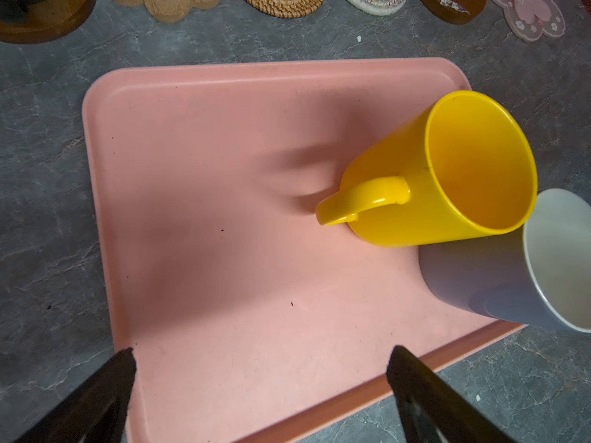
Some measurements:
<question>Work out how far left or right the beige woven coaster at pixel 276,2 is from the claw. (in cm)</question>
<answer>right: 1.8 cm</answer>
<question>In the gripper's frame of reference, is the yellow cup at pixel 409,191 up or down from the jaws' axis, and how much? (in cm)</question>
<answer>up: 3.1 cm</answer>
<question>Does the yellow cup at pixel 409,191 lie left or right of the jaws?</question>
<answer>right</answer>
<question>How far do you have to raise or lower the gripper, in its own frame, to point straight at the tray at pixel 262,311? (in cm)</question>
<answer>down: 6.3 cm</answer>
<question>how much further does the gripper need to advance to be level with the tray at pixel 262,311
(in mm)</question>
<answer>85 mm</answer>
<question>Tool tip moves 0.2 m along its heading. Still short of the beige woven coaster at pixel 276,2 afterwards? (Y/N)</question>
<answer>Y</answer>
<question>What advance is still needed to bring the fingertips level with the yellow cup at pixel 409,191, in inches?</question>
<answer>3.0 in</answer>
